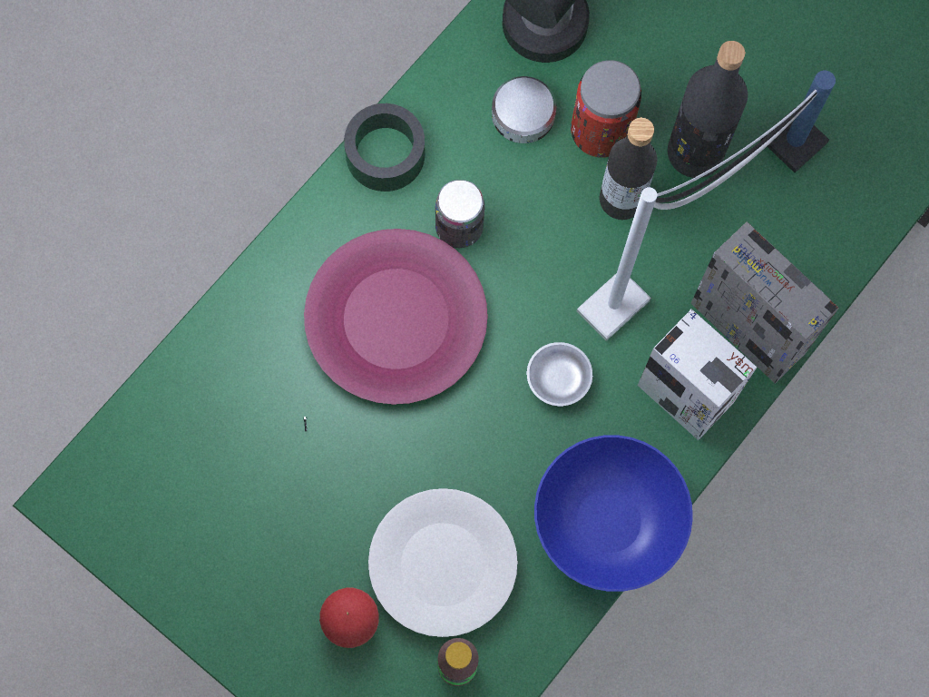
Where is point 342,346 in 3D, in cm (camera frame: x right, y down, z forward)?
(-15.6, -0.3, 225.0)

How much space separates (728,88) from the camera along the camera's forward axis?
6.920 ft

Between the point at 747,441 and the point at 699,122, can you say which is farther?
the point at 747,441

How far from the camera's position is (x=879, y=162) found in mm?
2339

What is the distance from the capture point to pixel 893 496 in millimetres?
3182

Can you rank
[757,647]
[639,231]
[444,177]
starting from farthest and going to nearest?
[757,647] > [444,177] > [639,231]

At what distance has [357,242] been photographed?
2.279m

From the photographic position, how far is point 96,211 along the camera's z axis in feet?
10.860

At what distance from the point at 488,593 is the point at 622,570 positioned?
0.552 ft

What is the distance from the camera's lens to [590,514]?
2199 millimetres

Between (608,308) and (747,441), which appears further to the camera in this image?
(747,441)

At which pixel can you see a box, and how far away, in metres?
(762,302), 2.083 metres

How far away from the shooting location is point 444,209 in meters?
2.209

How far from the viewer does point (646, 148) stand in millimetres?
2124

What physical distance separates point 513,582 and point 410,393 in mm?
273

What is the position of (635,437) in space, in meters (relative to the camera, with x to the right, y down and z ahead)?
(0.217, 0.113, 2.231)

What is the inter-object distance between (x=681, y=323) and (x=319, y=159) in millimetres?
1402

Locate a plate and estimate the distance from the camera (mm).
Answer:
(396,316), 2266 mm

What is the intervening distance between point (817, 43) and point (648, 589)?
113.4 centimetres
